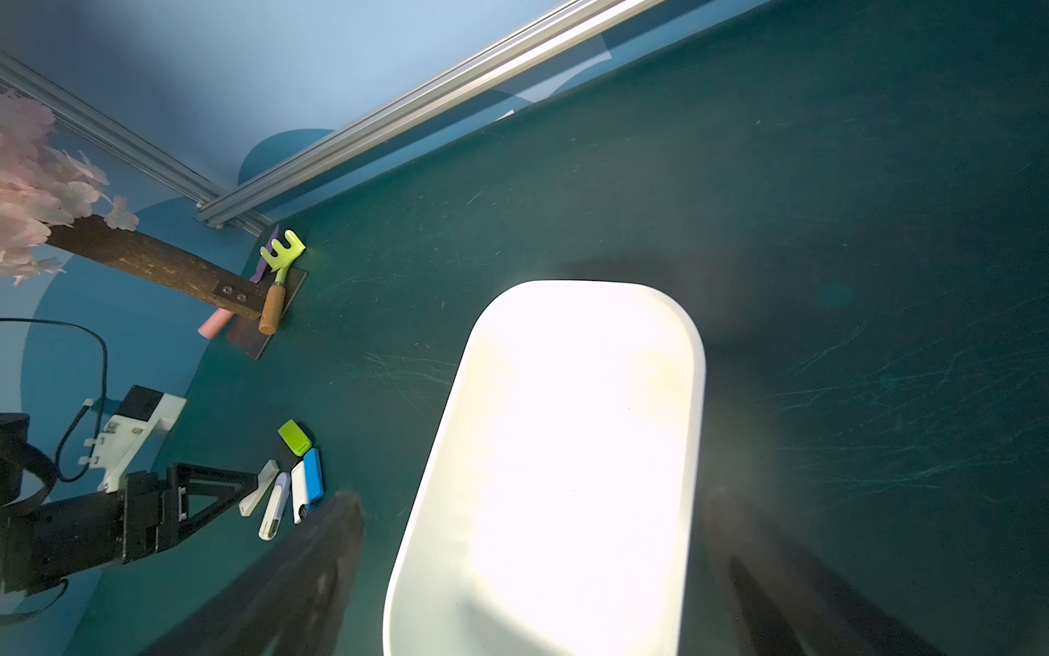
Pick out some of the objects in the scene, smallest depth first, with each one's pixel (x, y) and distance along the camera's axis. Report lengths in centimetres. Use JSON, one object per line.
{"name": "white plastic tray", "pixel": [551, 513], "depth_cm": 26.5}
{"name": "green block", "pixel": [294, 436], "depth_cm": 42.9}

